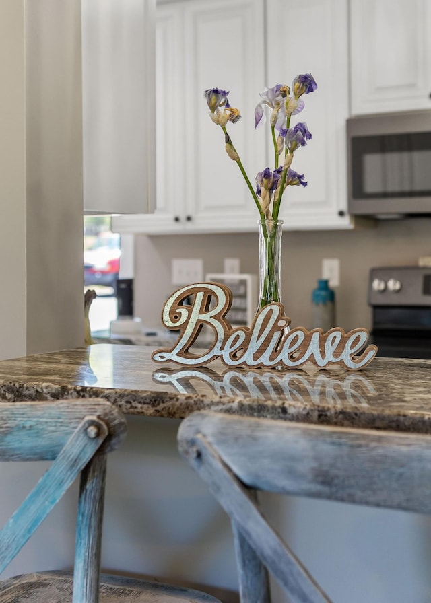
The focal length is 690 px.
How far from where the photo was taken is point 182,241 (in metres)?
3.46

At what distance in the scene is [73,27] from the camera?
137cm

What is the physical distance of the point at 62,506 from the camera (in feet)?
3.74

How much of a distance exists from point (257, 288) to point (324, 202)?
22.6 inches

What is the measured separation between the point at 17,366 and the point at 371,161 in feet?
6.31

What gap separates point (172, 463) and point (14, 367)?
0.96 feet

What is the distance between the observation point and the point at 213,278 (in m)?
3.27

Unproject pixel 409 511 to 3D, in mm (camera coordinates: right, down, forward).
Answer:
(147, 160, 527)

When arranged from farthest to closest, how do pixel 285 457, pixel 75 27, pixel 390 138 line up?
pixel 390 138 → pixel 75 27 → pixel 285 457

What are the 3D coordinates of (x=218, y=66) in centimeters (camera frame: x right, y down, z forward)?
(1, -102, 300)

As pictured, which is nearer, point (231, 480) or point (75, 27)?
point (231, 480)

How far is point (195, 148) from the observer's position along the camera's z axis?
3.07 meters

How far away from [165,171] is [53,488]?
258 cm

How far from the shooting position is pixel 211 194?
304 centimetres

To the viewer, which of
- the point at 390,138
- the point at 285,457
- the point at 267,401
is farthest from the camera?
the point at 390,138

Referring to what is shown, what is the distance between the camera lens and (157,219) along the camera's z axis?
10.3 ft

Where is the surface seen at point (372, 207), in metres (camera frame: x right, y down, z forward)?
(0.60, -0.36, 2.67)

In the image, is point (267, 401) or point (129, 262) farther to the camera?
point (129, 262)

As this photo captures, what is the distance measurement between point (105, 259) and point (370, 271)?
1714mm

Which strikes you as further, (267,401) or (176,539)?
(176,539)

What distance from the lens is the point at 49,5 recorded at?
4.27 ft

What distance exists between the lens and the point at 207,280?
132 inches

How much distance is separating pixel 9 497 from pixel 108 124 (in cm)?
79
